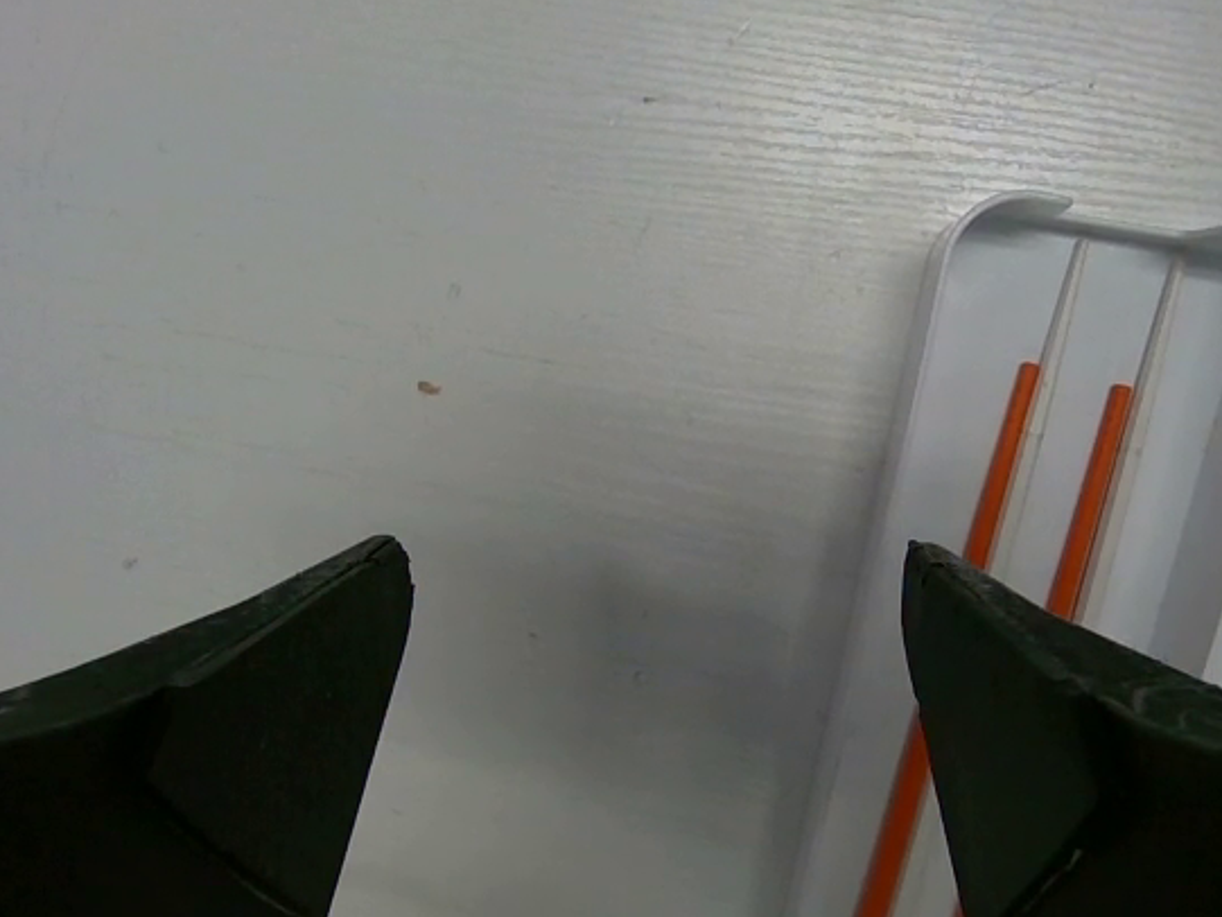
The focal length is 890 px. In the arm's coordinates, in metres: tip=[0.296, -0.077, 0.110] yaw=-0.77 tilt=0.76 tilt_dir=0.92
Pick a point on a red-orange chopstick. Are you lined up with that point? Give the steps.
Red-orange chopstick: at (873, 891)
Spot straight below the gripper: (708, 473)
Offset right in the image ≈ 0.049 m
Offset up in the image ≈ -0.124 m
Image right, in the arm's axes = (cos(yaw), sin(yaw)) = (cos(-0.77), sin(-0.77)) = (0.718, -0.696)
Image up, in the arm's axes = (-sin(yaw), cos(yaw)) = (0.696, 0.718)
Move = offset right × image right + offset up × image up = 0.049 × (0.718, -0.696) + (-0.124) × (0.696, 0.718) = (-0.051, -0.123) m
Goal = tip + move = (0.296, -0.077) + (-0.051, -0.123) = (0.245, -0.200) m
Length of the move = √((-0.051)² + (-0.123)²) = 0.133 m
Lined up (within 0.02 m)? 0.133 ≥ 0.02, so no
